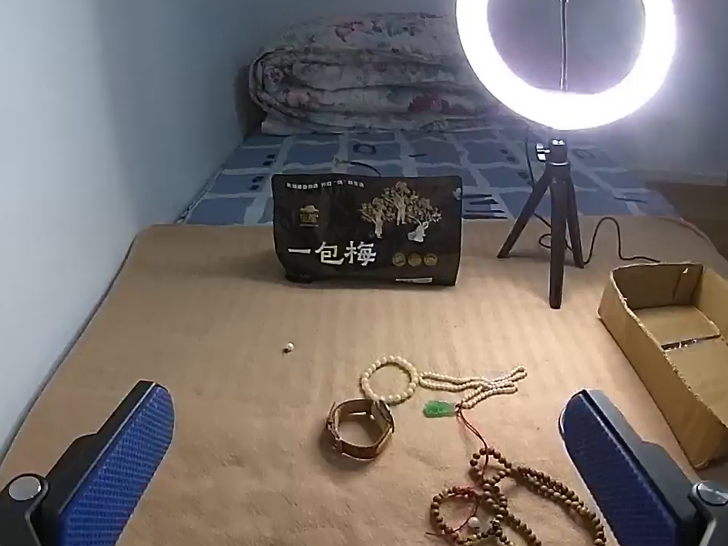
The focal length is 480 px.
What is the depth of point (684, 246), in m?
0.688
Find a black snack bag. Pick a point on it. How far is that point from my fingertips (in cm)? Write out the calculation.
Where the fingertips would meet: pixel (362, 377), depth ≈ 13.1 cm
Black snack bag: pixel (333, 225), depth ≈ 59.0 cm
Ahead = object depth - fingertip depth = 59.0 - 13.1 = 45.9 cm
Right of the fingertips ≈ -3.7 cm
Down from the fingertips ≈ -7.0 cm
Total distance = √(ahead² + right² + down²) = √(45.9² + (-3.7)² + (-7.0)²) = 46.6 cm
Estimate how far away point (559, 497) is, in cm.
32.4
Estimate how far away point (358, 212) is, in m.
0.582
